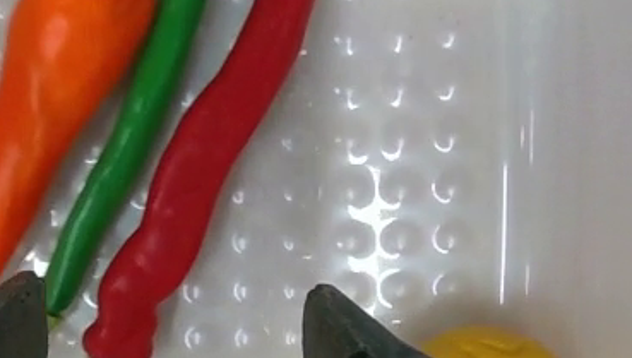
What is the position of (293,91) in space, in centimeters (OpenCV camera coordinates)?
(-0.9, -3.1, 26.4)

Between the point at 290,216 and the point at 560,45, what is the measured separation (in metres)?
0.106

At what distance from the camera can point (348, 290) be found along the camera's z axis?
26.5 cm

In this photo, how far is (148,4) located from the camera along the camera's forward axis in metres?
0.236

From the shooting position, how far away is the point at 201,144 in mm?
244

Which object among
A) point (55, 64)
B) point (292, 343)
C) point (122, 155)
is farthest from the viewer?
point (292, 343)

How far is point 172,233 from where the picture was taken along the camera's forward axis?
0.807 feet

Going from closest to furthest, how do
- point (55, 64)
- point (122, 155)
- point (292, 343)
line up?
1. point (55, 64)
2. point (122, 155)
3. point (292, 343)

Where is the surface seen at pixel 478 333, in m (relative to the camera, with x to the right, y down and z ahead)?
(0.051, 0.050, 0.244)

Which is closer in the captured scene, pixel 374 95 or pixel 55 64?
pixel 55 64

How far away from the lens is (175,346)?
0.887 feet

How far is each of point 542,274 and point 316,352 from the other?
146mm

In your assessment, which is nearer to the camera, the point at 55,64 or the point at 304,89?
the point at 55,64

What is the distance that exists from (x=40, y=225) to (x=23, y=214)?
2.6 centimetres

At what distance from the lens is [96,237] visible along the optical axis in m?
0.250

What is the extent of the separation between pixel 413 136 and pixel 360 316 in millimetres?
148

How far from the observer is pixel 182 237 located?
247 mm

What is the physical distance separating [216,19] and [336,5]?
4.2 centimetres

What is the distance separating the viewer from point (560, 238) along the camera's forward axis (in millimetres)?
251

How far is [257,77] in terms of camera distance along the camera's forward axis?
24.3cm

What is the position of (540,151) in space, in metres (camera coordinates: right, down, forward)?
(0.071, -0.009, 0.252)

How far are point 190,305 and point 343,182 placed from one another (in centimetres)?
7.2

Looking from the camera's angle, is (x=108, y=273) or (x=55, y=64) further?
(x=108, y=273)
